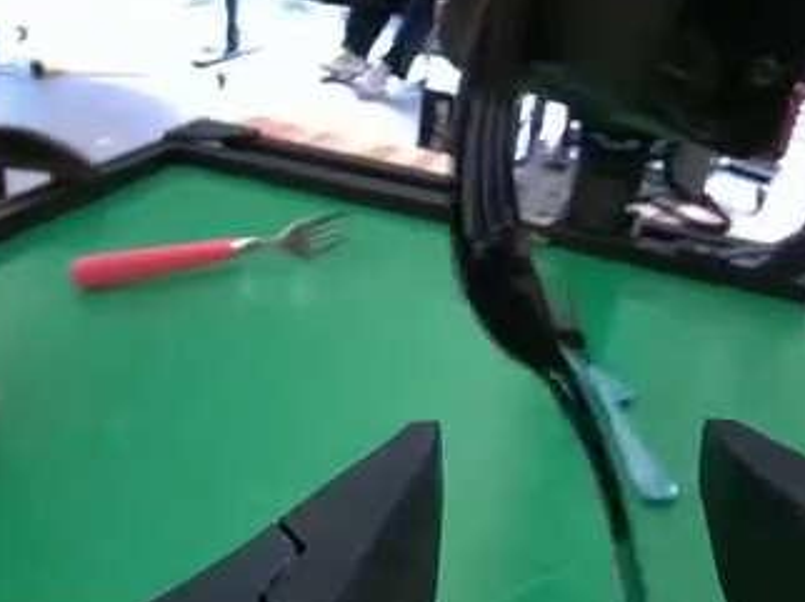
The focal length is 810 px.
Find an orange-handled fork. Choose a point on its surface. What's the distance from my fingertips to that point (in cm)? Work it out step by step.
Where the fingertips would meet: pixel (573, 458), depth ≈ 11.0 cm
Orange-handled fork: pixel (103, 271), depth ≈ 47.7 cm
Ahead = object depth − fingertip depth = 47.7 − 11.0 = 36.7 cm
Right of the fingertips ≈ -24.3 cm
Down from the fingertips ≈ -4.6 cm
Straight-line distance = √(ahead² + right² + down²) = √(36.7² + (-24.3)² + (-4.6)²) = 44.3 cm
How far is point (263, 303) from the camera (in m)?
0.492
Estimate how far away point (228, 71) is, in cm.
418.6
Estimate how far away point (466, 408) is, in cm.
42.6
